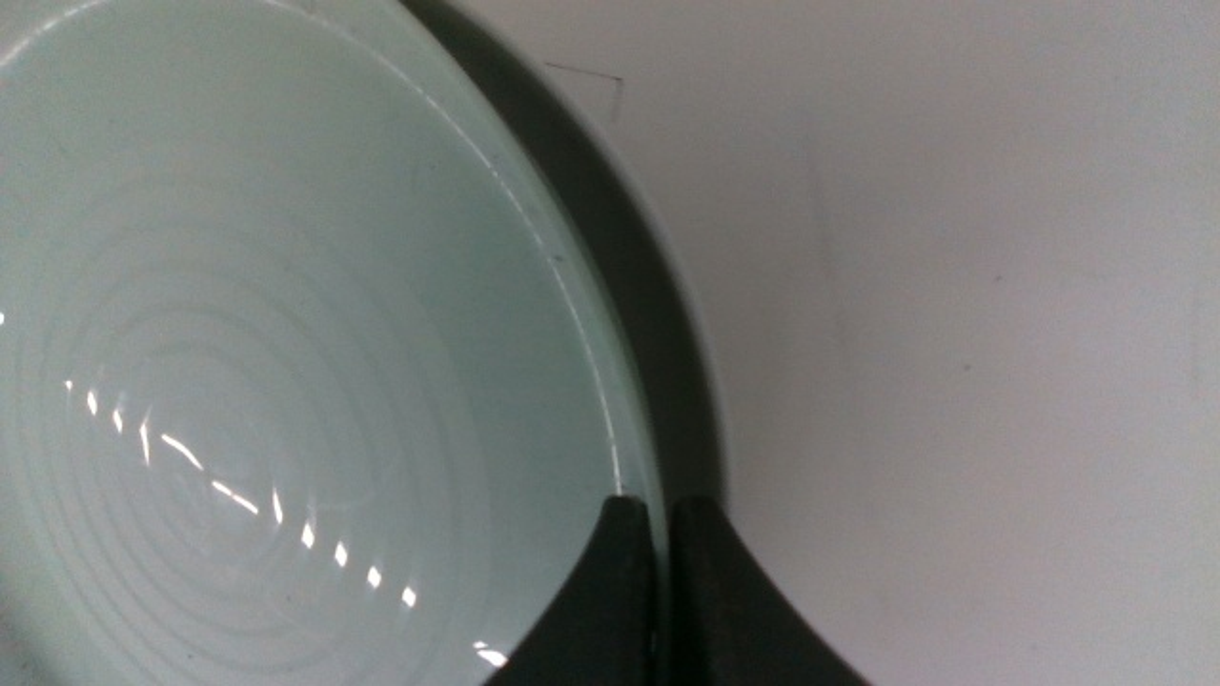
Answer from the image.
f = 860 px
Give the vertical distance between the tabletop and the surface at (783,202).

Approximately 0 mm

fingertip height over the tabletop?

Approximately 40 mm

